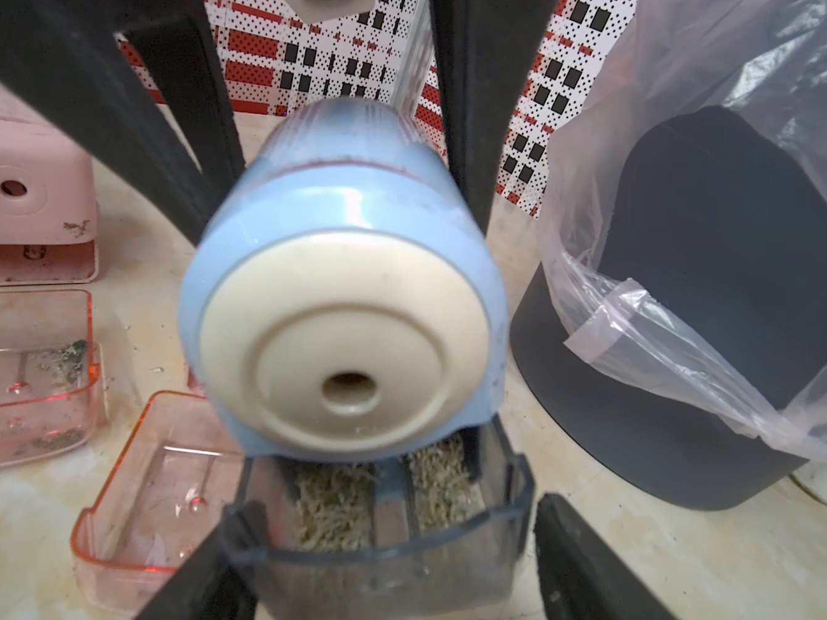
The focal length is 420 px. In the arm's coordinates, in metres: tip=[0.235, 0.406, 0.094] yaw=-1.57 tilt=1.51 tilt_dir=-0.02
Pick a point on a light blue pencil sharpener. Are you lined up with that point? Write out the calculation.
Light blue pencil sharpener: at (341, 290)
Spot straight below the gripper: (397, 532)
Offset right in the picture ≈ -0.027 m
Offset up in the picture ≈ -0.007 m, after correcting for the viewing angle (in raw pixels, the point is above the landing spot)
Picture right, in the arm's axes = (cos(yaw), sin(yaw)) = (cos(-1.57), sin(-1.57)) = (0.001, -1.000)
Picture up, in the arm's axes = (-sin(yaw), cos(yaw)) = (1.000, 0.001)
Move = offset right · picture right + offset up · picture up = -0.027 · (0.001, -1.000) + (-0.007) · (1.000, 0.001) = (-0.007, 0.027) m
Goal = tip + move = (0.235, 0.406) + (-0.007, 0.027) = (0.228, 0.433) m
Length of the move = √((-0.007)² + 0.027²) = 0.028 m
Lined up (within 0.02 m)? 0.028 ≥ 0.02, so no
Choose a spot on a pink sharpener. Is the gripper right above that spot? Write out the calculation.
Pink sharpener: at (7, 185)
Spot straight below the gripper: (397, 532)
Offset right in the picture ≈ -0.174 m
Offset up in the picture ≈ 0.120 m
Picture right, in the arm's axes = (cos(yaw), sin(yaw)) = (cos(-1.57), sin(-1.57)) = (0.001, -1.000)
Picture up, in the arm's axes = (-sin(yaw), cos(yaw)) = (1.000, 0.001)
Move = offset right · picture right + offset up · picture up = -0.174 · (0.001, -1.000) + 0.120 · (1.000, 0.001) = (0.120, 0.174) m
Goal = tip + move = (0.235, 0.406) + (0.120, 0.174) = (0.355, 0.580) m
Length of the move = √(0.120² + 0.174²) = 0.211 m
Lined up (within 0.02 m)? 0.211 ≥ 0.02, so no
